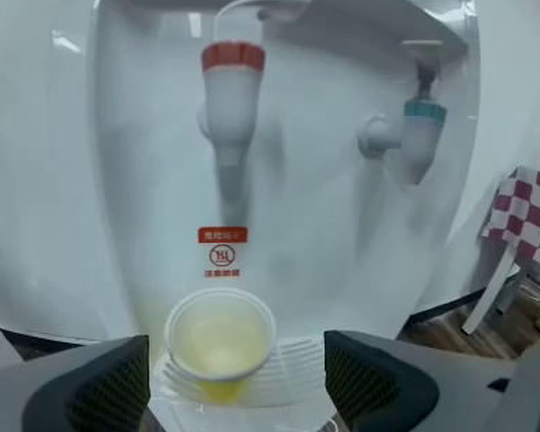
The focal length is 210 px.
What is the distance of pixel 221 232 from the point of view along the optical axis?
0.128m

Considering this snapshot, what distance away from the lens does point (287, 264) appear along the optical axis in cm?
15.1

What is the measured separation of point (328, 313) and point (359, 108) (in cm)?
17.1

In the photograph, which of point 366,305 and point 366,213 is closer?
point 366,213

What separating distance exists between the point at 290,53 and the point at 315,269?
0.144 metres

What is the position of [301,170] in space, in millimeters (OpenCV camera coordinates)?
(19, -27, 126)

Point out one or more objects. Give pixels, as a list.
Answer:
- red tap (229, 91)

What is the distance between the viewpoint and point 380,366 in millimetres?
48

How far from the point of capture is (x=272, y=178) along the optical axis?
12.3cm

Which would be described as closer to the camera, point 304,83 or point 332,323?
point 304,83

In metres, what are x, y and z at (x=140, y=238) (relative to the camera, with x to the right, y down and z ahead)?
(-0.079, 0.012, 0.111)

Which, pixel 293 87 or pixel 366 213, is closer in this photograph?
pixel 293 87

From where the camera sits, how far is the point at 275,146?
0.117 m

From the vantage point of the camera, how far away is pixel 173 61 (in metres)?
0.082

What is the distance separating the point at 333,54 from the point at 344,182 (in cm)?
7.8

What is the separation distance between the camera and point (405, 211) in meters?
0.163

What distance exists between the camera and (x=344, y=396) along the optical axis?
0.060 meters

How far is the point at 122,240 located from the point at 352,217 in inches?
6.13
